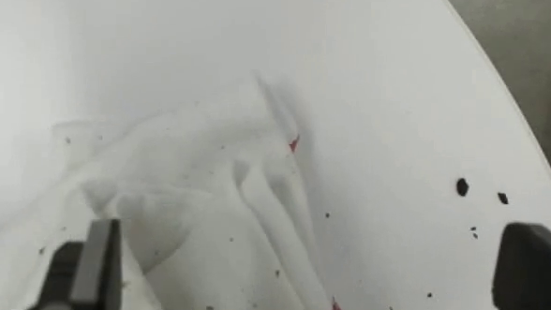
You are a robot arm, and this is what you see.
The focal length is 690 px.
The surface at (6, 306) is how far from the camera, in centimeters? I'd estimate 23.5cm.
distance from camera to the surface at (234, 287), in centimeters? Estimated at 22.9cm.
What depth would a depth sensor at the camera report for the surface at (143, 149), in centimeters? 24.7cm.
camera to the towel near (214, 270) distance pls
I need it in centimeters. Depth: 23.1cm.
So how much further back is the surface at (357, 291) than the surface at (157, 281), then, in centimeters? It's 5.9cm deeper.
